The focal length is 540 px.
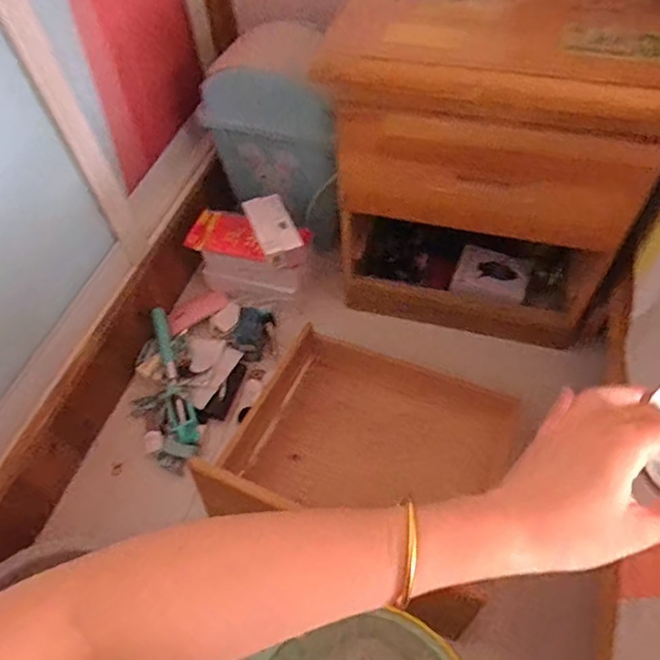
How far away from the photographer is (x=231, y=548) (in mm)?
282

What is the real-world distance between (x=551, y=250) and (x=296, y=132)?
1.559ft

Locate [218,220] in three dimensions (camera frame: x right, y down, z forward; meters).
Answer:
(-0.205, -0.200, 0.980)

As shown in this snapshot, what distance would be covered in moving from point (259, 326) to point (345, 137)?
375 millimetres

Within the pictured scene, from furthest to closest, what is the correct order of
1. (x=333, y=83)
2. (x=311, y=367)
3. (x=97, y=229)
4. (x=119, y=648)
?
(x=311, y=367) → (x=97, y=229) → (x=333, y=83) → (x=119, y=648)

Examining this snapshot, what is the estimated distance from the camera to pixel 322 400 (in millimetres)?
900

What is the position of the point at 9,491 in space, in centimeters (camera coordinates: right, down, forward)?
(-42.7, 21.6, 71.4)

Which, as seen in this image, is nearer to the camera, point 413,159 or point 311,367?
point 413,159

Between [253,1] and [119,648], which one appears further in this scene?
[253,1]

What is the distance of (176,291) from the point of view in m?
1.039

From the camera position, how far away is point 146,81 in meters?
0.935

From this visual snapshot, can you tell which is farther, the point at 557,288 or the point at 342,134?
the point at 557,288

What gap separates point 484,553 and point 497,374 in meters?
0.758

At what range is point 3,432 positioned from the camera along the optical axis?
0.687 metres

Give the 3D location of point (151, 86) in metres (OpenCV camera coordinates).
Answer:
(-0.317, -0.432, 0.950)

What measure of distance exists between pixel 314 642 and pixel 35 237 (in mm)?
571

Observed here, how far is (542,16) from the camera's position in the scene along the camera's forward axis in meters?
0.700

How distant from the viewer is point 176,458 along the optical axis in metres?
0.830

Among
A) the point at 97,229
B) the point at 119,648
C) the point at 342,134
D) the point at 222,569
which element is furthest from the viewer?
the point at 97,229

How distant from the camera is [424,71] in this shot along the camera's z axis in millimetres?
608

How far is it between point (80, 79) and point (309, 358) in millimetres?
540

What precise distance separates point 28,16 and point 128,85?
0.241m

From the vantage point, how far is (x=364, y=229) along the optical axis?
37.47 inches
